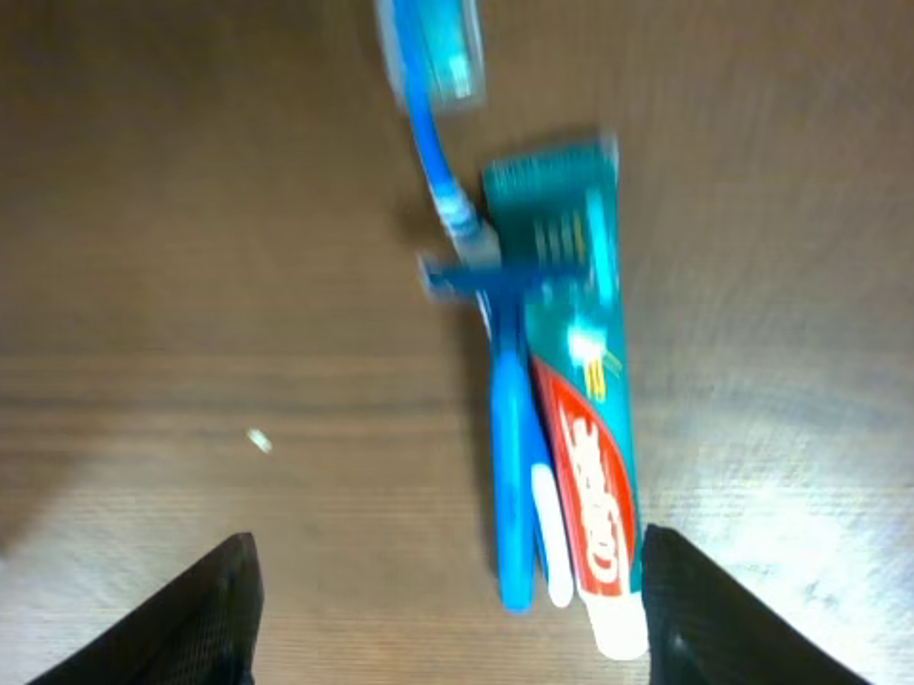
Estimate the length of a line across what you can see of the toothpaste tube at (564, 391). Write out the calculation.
Actual size ≈ 12.7 cm
Opposite edges: (549, 150), (577, 589)
Size in the image = sqrt((577 - 549)^2 + (589 - 150)^2) = 440 px
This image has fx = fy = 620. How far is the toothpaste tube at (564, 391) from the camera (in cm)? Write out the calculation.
Depth = focal length * actual size / size in the image = 620 * 12.7 / 440 = 17.9 cm
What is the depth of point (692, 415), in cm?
18.3
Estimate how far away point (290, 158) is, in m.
0.18
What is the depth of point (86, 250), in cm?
19.2
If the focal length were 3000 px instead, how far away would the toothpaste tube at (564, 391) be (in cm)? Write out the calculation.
Depth = focal length * actual size / size in the image = 3000 * 12.7 / 440 = 86.6 cm
